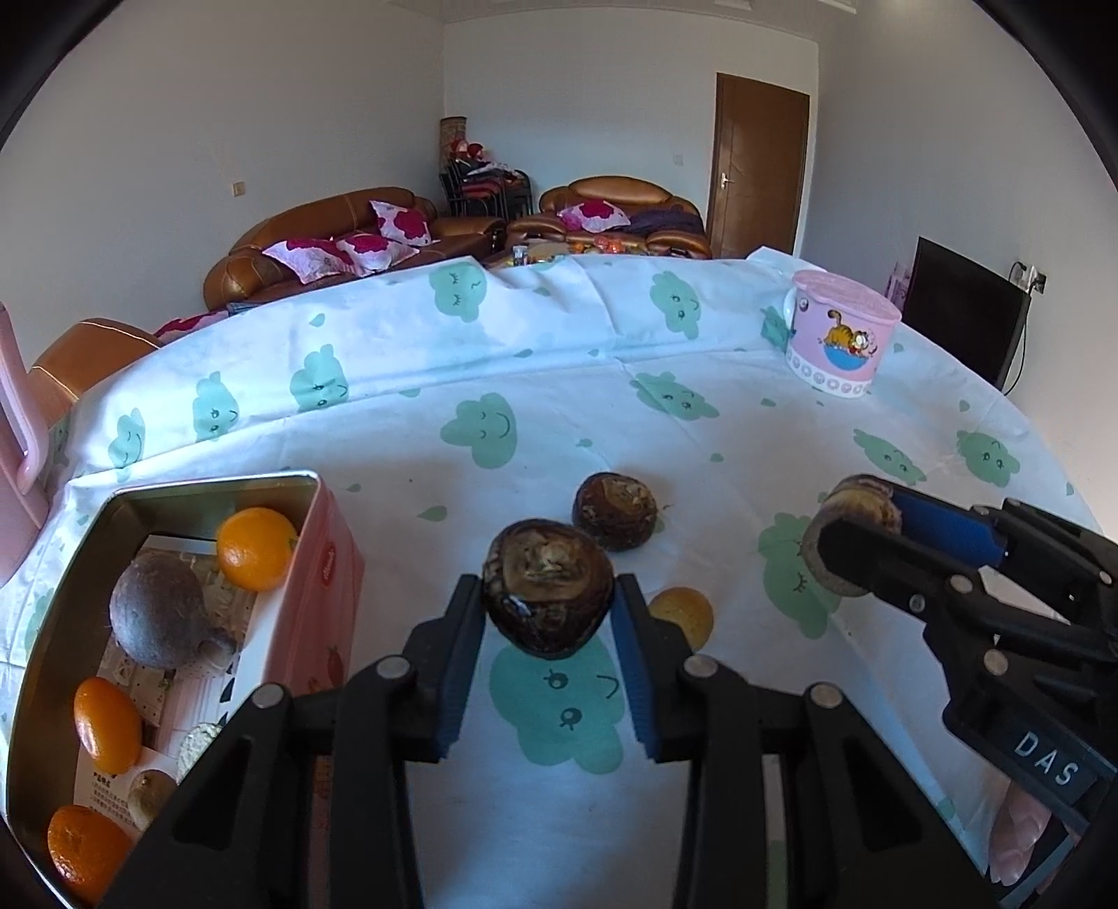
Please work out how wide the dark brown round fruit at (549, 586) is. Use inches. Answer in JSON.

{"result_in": 1.4}

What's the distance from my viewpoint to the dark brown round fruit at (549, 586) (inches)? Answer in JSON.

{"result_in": 4.2}

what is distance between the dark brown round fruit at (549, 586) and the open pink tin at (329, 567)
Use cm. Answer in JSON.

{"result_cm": 8.3}

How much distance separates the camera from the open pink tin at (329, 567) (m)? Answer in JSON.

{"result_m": 0.136}

